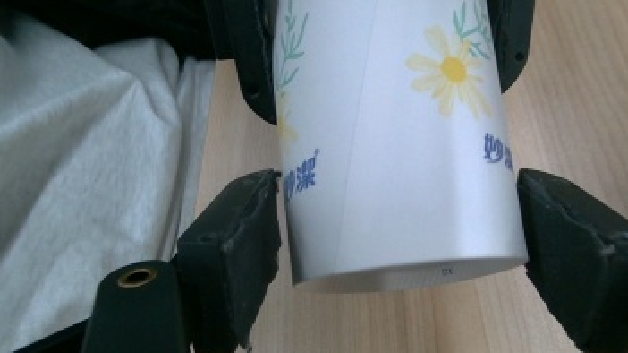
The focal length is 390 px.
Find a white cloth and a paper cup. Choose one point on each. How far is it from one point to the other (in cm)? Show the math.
White cloth: pixel (97, 111), depth ~ 20.6 cm
Paper cup: pixel (403, 212), depth ~ 7.1 cm
Gap in the image plane ~ 15.4 cm
Depth gap = 20.6 - 7.1 = 13.5 cm
Distance = sqrt(gap in the image plane**2 + depth gap**2) = sqrt(15.4**2 + 13.5**2) = 20.5 cm
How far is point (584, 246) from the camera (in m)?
0.069
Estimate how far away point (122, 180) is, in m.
0.194
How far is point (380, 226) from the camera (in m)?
0.075
